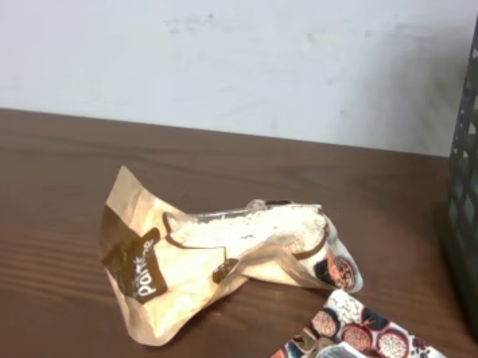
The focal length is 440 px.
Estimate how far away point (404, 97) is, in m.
0.555
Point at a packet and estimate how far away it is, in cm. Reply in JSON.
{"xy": [181, 257], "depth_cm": 33.1}
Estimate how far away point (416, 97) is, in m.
0.552
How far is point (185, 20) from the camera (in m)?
0.549
